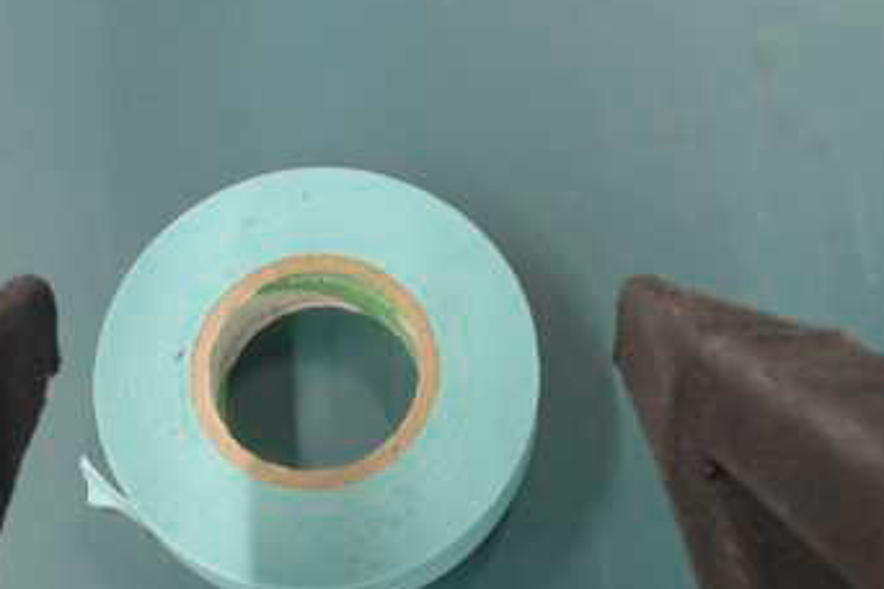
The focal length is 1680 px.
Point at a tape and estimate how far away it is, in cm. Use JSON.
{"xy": [363, 530], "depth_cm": 19.2}
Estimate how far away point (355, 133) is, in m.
0.226
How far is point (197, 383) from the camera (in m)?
0.202
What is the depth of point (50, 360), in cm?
15.6
